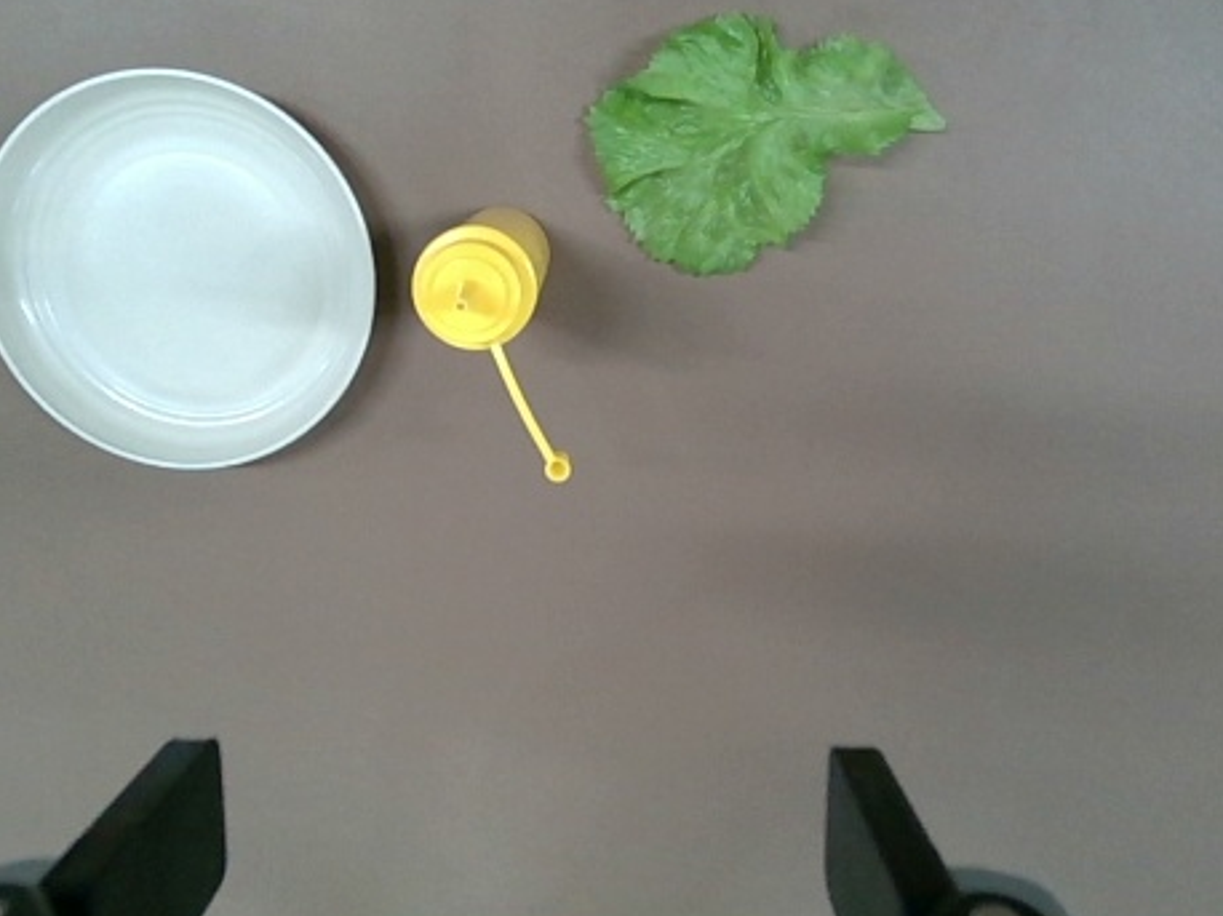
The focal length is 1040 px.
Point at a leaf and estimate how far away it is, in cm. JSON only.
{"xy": [746, 137], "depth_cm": 50.7}
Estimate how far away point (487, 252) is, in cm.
38.1
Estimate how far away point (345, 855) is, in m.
0.616
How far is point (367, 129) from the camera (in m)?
0.513
